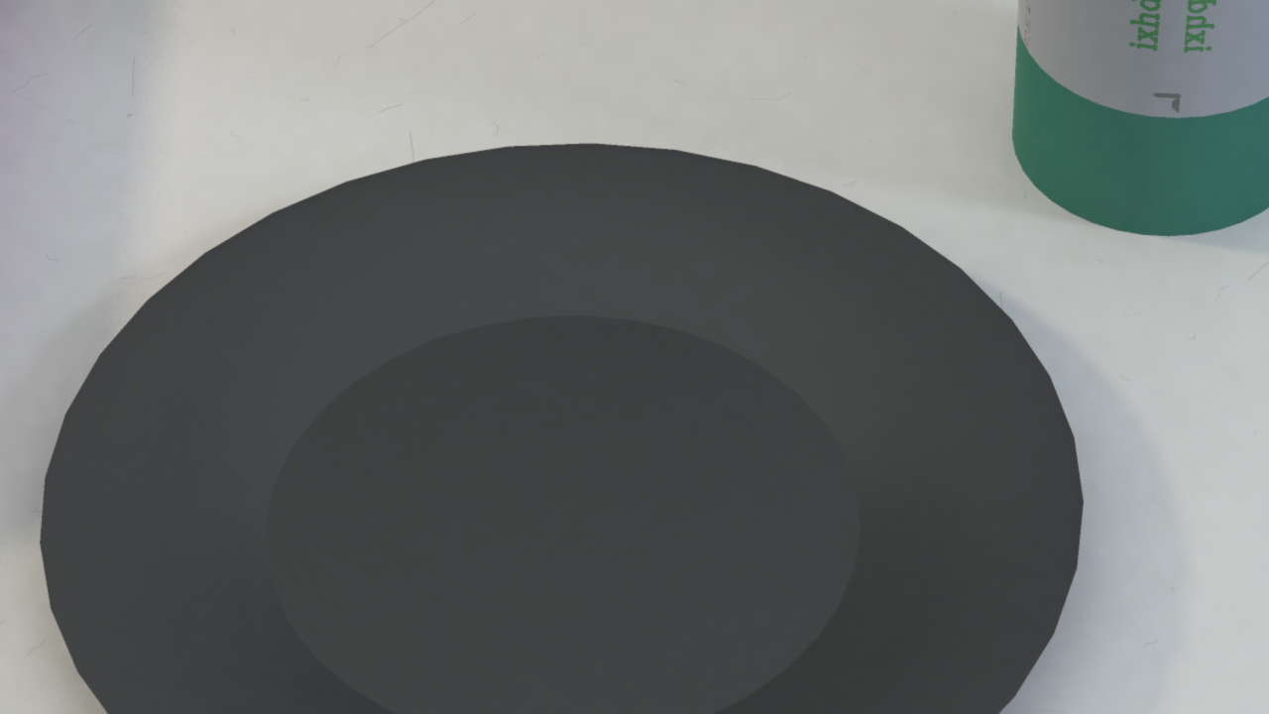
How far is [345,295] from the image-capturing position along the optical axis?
45.02 inches

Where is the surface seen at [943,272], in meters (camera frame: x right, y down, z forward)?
(0.076, -0.021, 1.138)

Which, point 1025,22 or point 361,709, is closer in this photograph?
point 361,709

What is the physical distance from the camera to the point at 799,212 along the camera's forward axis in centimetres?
115.6

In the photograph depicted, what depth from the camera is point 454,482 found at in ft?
3.625

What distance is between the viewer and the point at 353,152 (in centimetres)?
119.7

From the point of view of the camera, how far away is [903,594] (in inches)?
42.11

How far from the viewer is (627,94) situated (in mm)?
1211

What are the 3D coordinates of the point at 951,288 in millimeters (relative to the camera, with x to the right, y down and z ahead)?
(78, -17, 1135)

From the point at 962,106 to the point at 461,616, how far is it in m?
0.221

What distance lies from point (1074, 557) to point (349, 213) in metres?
0.213

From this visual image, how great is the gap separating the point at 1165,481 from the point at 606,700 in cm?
15.2

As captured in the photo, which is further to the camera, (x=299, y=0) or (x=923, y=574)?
(x=299, y=0)

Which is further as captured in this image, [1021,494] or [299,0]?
[299,0]

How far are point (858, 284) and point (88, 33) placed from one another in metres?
0.232

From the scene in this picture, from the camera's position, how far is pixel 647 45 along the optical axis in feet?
4.019

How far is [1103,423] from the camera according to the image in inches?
44.11
